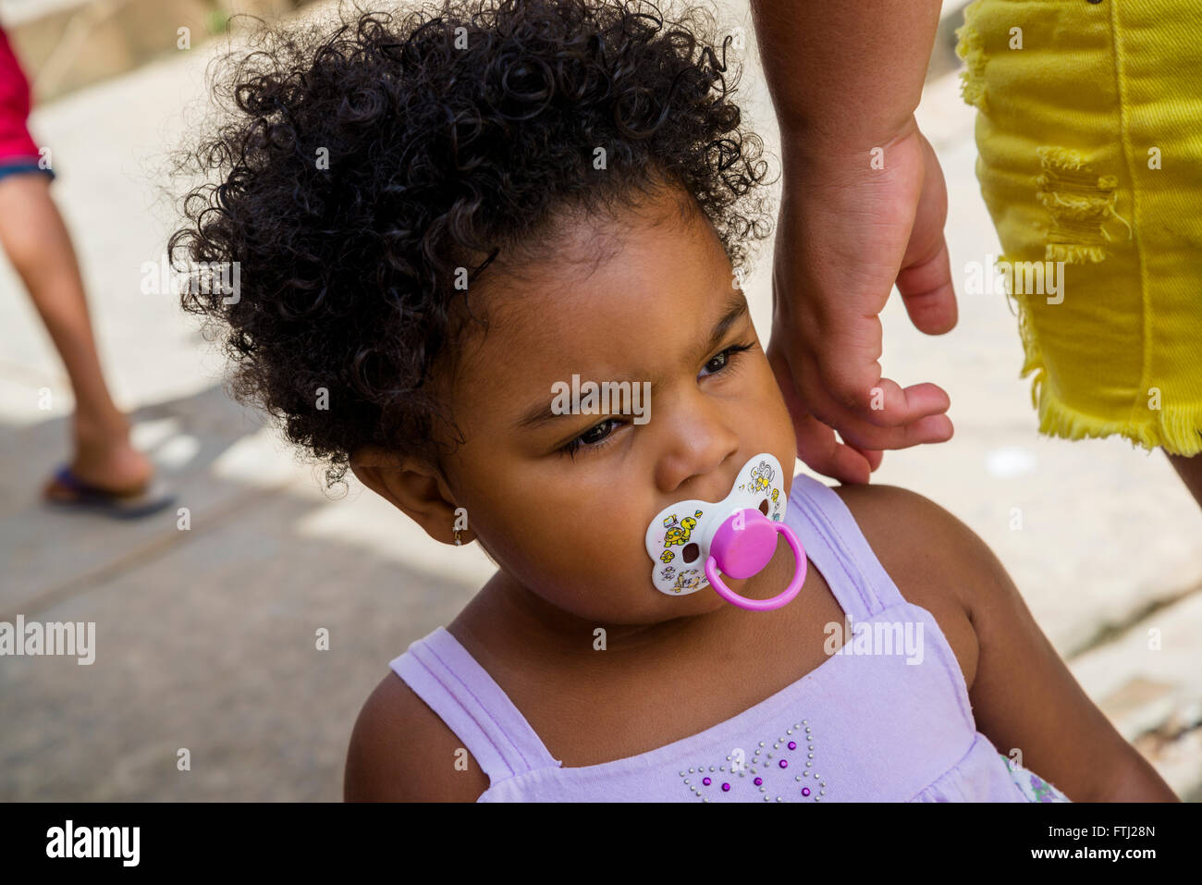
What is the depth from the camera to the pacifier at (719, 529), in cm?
60.3
